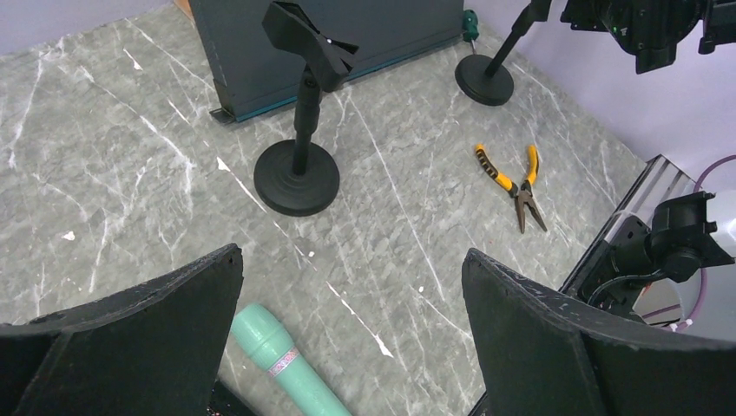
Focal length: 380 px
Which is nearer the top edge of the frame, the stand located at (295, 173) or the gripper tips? The stand located at (295, 173).
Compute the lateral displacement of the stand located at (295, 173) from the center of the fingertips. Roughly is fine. 0.09 m left.
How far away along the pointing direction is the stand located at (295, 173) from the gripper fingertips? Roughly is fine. 0.25 m.
